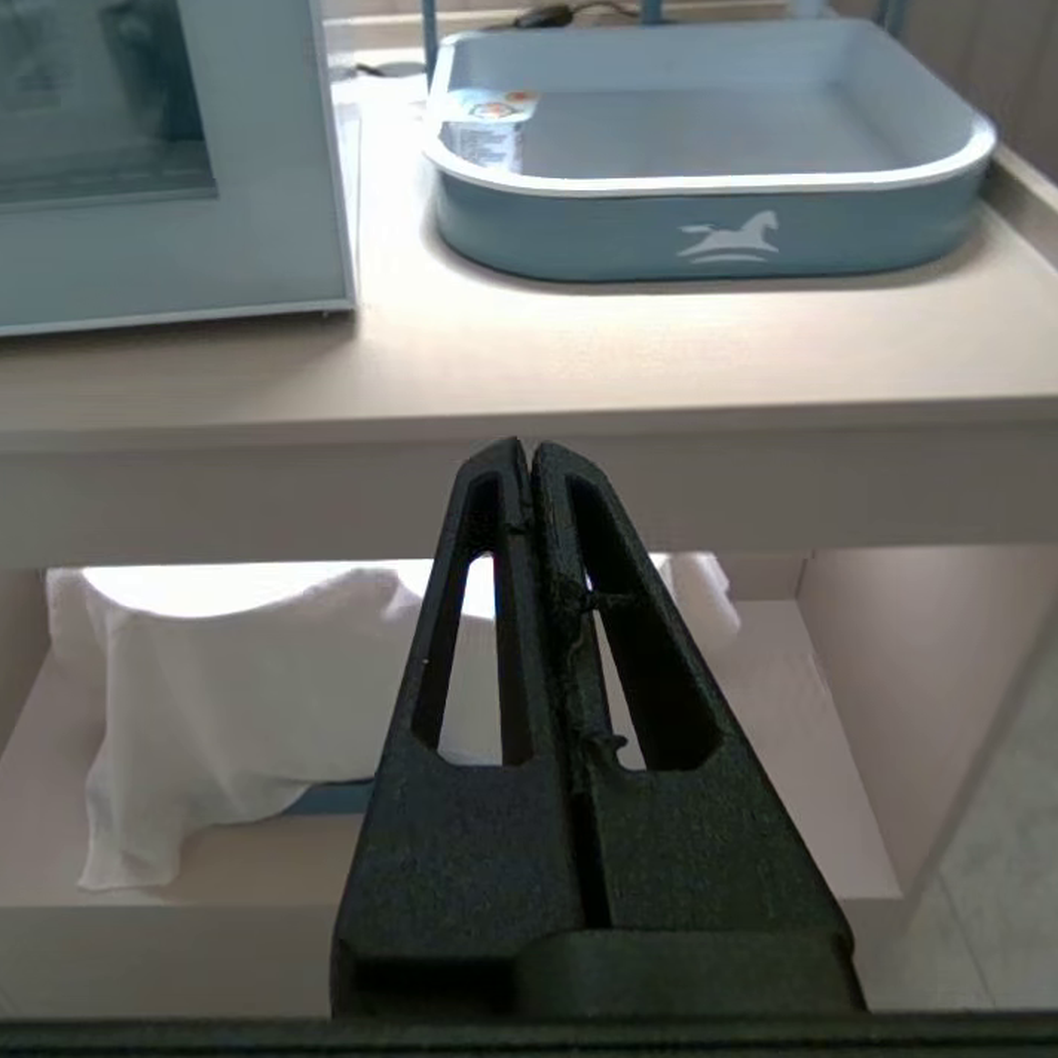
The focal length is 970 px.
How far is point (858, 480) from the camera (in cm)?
49.8
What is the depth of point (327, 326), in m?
0.538
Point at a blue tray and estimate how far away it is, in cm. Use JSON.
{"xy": [705, 153], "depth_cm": 71.7}
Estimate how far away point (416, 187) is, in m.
0.675
